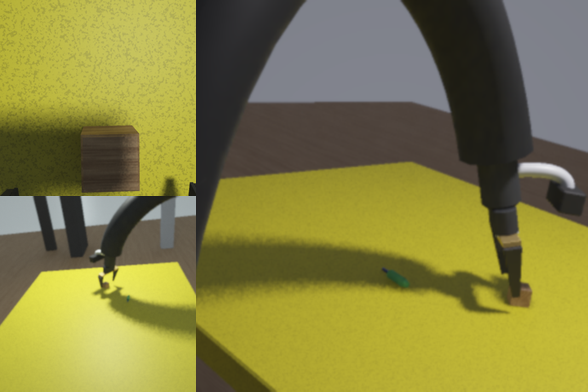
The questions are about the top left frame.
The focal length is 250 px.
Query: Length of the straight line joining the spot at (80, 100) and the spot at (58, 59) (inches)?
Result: 0.8 inches
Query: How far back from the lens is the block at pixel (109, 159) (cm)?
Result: 8.8 centimeters
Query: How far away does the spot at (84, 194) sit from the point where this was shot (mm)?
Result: 109 millimeters
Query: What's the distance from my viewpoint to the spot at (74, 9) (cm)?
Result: 10.6 centimeters
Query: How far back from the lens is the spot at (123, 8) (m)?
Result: 0.106 meters
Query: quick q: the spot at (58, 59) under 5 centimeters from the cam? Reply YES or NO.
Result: NO
